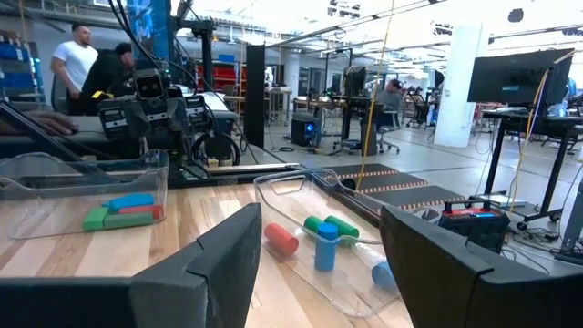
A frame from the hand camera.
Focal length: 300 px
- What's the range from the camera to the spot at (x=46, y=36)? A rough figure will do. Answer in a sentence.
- The range from the camera to the spot at (x=46, y=36) is 487 cm.
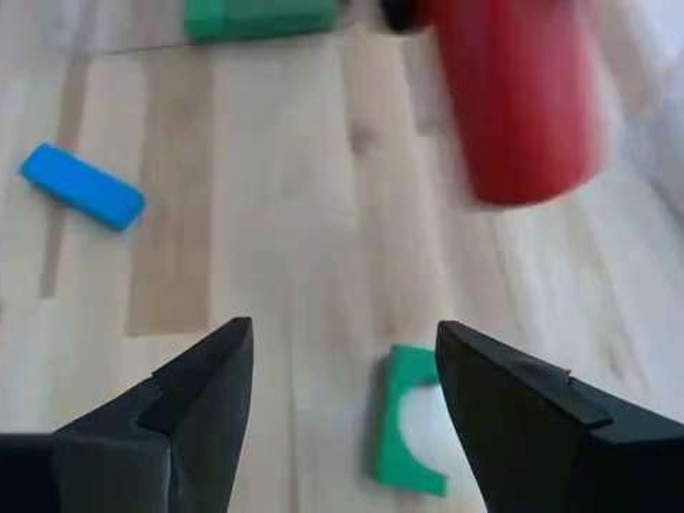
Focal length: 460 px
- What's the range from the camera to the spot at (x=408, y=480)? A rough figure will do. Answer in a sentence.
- The range from the camera to the spot at (x=408, y=480) is 19 cm.
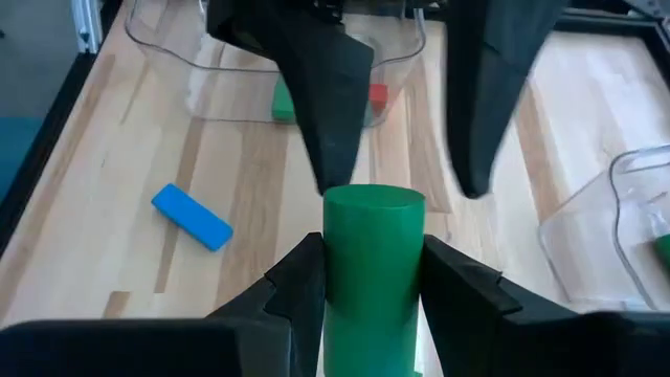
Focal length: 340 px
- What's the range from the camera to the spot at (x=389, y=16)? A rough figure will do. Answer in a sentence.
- The range from the camera to the spot at (x=389, y=16) is 47 cm.
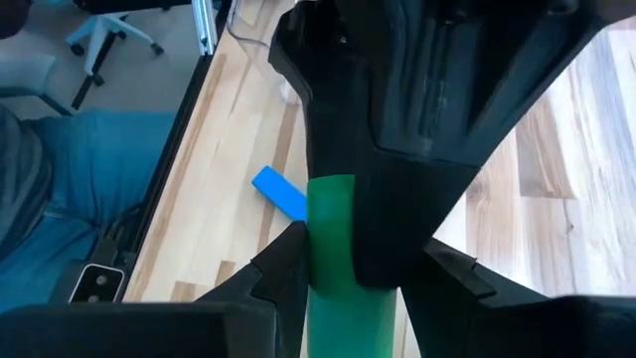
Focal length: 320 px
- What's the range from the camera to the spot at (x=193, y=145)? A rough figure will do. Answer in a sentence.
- The range from the camera to the spot at (x=193, y=145) is 38 cm.
